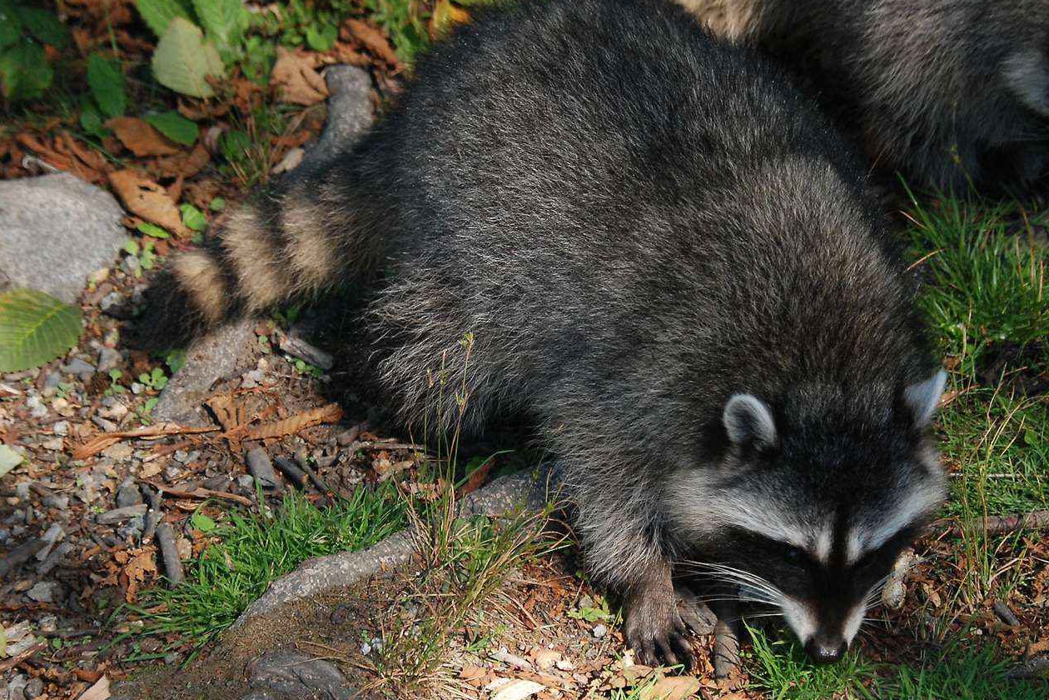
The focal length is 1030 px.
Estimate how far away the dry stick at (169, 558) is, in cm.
296.5
